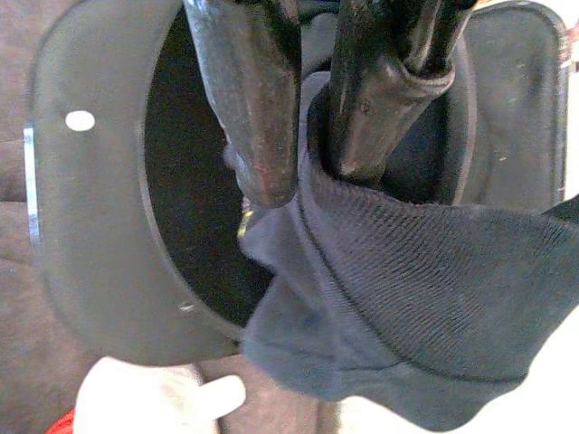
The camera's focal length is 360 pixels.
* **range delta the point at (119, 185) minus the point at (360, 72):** 27.3 cm
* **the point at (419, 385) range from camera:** 11.3 cm
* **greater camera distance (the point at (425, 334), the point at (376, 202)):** the point at (425, 334)
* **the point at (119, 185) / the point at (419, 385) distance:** 30.8 cm
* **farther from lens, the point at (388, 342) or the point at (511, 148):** the point at (511, 148)
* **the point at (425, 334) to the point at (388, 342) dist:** 1.1 cm
